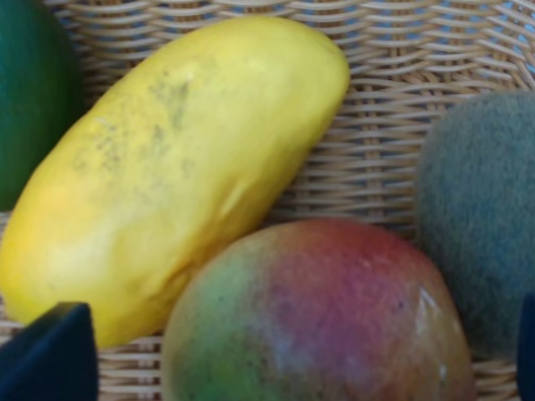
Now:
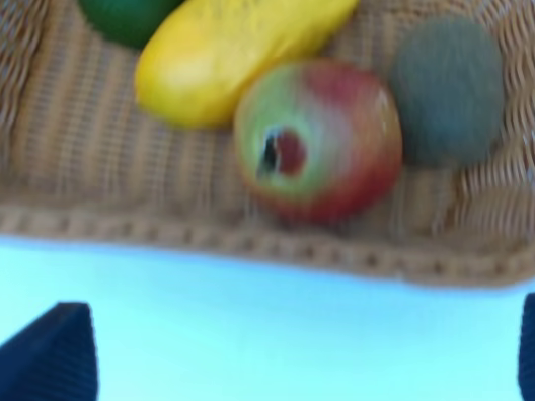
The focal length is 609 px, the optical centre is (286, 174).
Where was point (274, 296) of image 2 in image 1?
out of view
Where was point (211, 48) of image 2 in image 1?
[107, 223]
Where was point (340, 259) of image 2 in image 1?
out of view
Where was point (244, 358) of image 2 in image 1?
out of view
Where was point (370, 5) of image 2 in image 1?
[365, 75]
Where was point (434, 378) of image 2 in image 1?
out of view
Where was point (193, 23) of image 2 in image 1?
[71, 181]
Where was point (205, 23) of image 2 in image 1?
[92, 179]
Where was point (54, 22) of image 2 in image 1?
out of view
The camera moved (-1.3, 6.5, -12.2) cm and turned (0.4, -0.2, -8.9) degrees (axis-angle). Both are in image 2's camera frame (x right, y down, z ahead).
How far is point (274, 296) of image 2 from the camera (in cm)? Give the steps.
In image 1: out of view, so can't triangulate
Estimated depth ≈ 31.9 cm
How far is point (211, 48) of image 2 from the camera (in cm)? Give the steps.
In image 1: (107, 223)
Lens distortion: small
Corrected for the turn = (107, 223) rotated by (-0.4, 0.2, 8.9) degrees = (103, 199)
Shift in y = 199 − 48 = 151 px
Pixels from centre = 199 − 174 = 25 px
Depth = (focal length × move down − pixels from centre × move ahead) ÷ shift = (609 × 6.5 − 25 × (-12.2)) ÷ 151 = (3958.5 − (-305)) ÷ 151 = 4263.5 ÷ 151 = 28.2 cm
